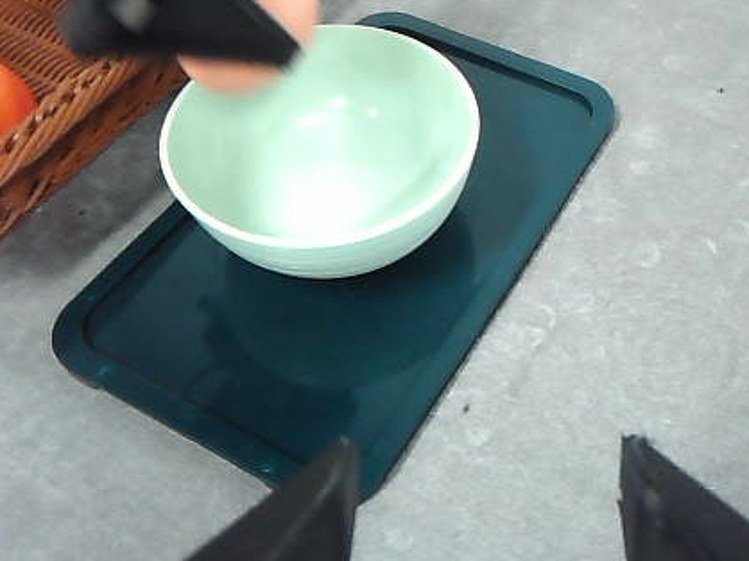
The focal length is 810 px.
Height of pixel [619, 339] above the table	0.0 in
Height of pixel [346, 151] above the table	0.9 in
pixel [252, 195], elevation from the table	0.9 in
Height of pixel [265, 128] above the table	1.4 in
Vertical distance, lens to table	12.2 in
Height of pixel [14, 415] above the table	0.0 in
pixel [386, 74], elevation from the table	2.0 in
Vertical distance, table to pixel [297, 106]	1.5 in
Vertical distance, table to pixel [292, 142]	1.1 in
